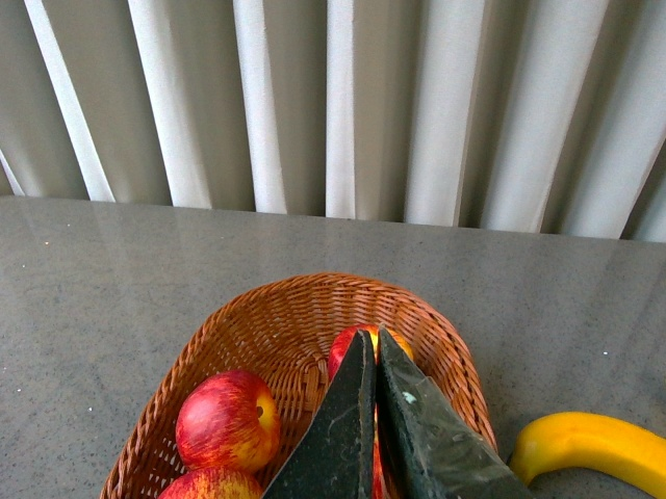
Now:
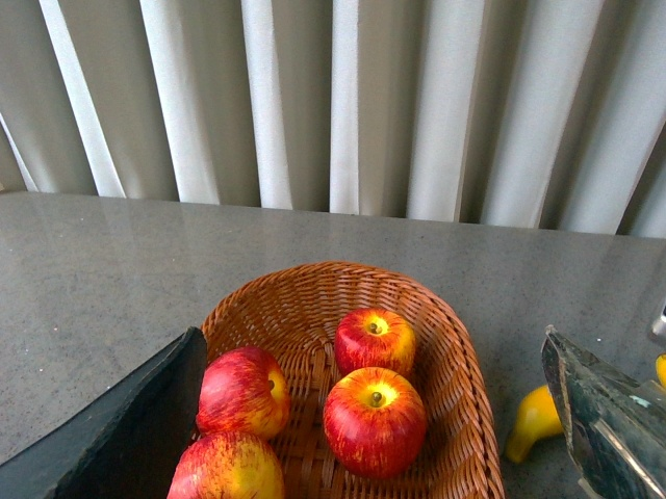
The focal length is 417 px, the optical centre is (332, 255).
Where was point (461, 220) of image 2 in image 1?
[460, 225]
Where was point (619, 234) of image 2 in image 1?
[623, 238]
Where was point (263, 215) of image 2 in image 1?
[257, 220]
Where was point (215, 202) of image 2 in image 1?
[208, 206]
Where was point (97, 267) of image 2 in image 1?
[83, 277]
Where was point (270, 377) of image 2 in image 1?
[258, 404]
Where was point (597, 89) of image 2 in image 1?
[602, 90]
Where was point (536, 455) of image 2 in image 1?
[542, 482]
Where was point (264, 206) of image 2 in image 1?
[258, 210]
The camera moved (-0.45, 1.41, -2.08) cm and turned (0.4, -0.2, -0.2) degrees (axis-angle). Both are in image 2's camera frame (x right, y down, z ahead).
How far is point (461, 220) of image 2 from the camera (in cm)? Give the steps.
Match in image 1: (460, 225)
Lens distortion: small
With the camera's turn undone = (460, 225) rotated by (-0.4, 0.2, 0.2) degrees = (462, 228)
Shift in y = 228 − 220 = 8 px, too small to triangulate
Depth ≈ 71.3 cm
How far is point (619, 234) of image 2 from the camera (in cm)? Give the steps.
Match in image 1: (623, 238)
Lens distortion: small
With the camera's turn undone = (623, 238) rotated by (-0.4, 0.2, 0.2) degrees = (625, 242)
Shift in y = 242 − 234 = 8 px, too small to triangulate
Depth ≈ 66.7 cm
